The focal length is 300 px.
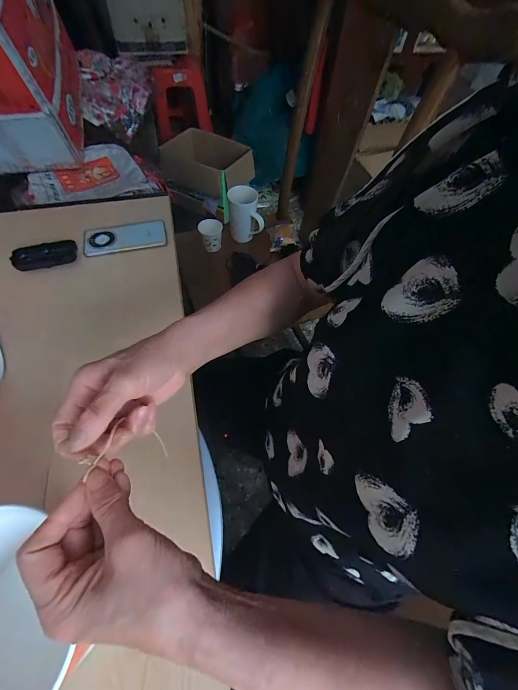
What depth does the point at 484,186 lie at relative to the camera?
0.192m

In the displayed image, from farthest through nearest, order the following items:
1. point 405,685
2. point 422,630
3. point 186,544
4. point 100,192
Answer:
point 100,192 → point 186,544 → point 422,630 → point 405,685

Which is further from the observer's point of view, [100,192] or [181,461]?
[100,192]

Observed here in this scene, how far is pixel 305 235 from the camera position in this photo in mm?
893

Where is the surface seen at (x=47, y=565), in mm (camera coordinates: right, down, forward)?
(-137, 141, 200)

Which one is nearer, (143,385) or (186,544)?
(143,385)

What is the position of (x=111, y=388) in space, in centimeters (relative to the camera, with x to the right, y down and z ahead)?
(-12.3, 3.5, 25.0)

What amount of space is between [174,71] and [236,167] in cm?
87.7

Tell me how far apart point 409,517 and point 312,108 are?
39.20 inches

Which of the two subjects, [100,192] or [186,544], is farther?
[100,192]

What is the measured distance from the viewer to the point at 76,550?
0.730 ft

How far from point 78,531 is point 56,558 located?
0.024m

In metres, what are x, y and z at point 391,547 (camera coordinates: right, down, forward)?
(0.089, 0.136, 0.208)

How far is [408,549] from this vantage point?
194 millimetres

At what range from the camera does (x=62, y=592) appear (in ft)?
0.637

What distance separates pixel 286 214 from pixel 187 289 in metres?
0.451

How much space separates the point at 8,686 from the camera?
281 millimetres

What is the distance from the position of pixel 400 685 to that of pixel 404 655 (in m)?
0.022

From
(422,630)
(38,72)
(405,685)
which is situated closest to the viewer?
(405,685)

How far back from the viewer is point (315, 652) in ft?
0.688

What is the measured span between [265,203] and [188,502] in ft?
5.847

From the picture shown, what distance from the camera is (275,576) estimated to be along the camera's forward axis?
0.420 m

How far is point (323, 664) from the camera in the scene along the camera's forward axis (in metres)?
0.206
